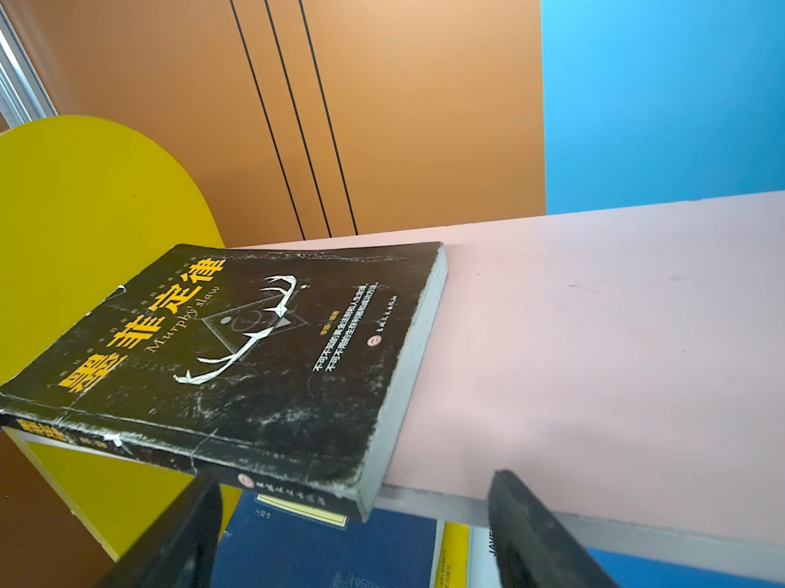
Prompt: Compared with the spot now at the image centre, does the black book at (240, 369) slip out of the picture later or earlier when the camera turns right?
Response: earlier

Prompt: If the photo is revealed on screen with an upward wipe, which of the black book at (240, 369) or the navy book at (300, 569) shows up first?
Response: the navy book

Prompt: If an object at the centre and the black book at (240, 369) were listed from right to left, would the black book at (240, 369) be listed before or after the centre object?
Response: after

